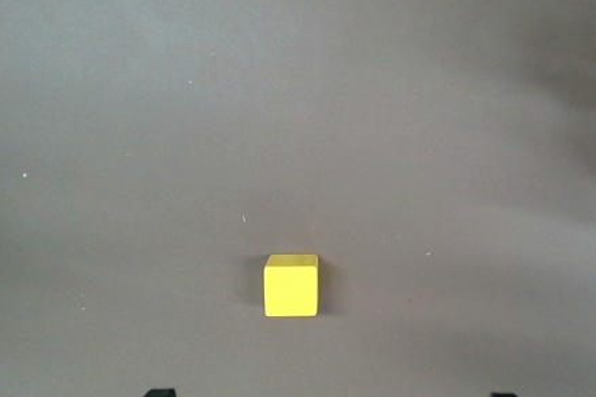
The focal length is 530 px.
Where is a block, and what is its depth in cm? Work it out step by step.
Pixel: (292, 285)
Opposite edges: (291, 253), (291, 316)
Size in pixels = 316 - 253 = 63 px
Real size ~ 6.2 cm
Distance from the camera = focal length * real size / size in pixels = 530 * 6.2 / 63 = 52.2 cm
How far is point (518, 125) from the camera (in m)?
0.53
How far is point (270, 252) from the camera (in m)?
0.55
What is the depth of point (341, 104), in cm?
52.3
